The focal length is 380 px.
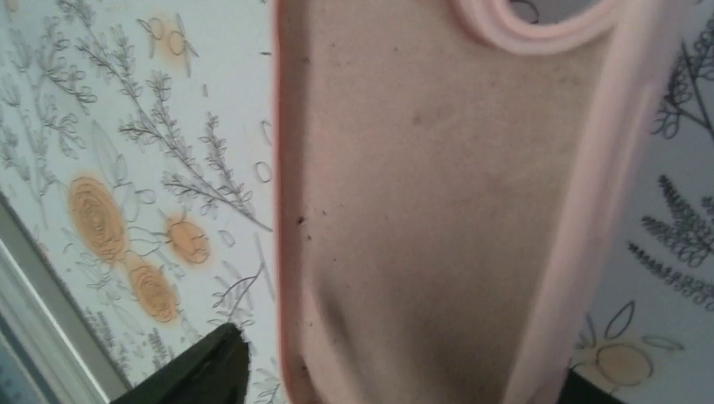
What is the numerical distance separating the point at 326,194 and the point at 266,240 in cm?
3.0

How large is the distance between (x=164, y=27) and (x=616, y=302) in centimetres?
14.1

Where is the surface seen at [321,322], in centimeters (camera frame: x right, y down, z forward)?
(-1.1, 3.8, 11.8)

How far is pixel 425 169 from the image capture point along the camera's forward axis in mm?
89

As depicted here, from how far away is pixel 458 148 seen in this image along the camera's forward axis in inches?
3.34

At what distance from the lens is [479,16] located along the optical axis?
0.246ft

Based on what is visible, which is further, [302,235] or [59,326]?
[59,326]

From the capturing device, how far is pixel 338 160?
99 mm

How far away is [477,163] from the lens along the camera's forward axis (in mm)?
84

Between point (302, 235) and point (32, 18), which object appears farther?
point (32, 18)

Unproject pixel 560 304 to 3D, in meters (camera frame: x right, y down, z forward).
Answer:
(0.046, 0.023, 0.085)

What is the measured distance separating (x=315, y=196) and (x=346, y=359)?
0.174ft

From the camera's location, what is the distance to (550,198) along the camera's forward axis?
0.259 feet

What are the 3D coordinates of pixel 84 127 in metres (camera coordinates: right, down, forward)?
(-0.107, -0.029, 0.146)

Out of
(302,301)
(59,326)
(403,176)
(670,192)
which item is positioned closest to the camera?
(670,192)

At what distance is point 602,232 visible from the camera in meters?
0.077

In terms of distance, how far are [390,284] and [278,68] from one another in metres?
0.065

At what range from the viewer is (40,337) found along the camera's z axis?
21.7 cm

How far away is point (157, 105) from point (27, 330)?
0.199 meters

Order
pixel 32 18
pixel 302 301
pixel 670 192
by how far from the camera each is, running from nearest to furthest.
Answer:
pixel 670 192 < pixel 302 301 < pixel 32 18

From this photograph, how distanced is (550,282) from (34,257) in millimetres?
246

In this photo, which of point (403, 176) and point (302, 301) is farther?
point (302, 301)

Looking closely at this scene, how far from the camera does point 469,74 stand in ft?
0.260
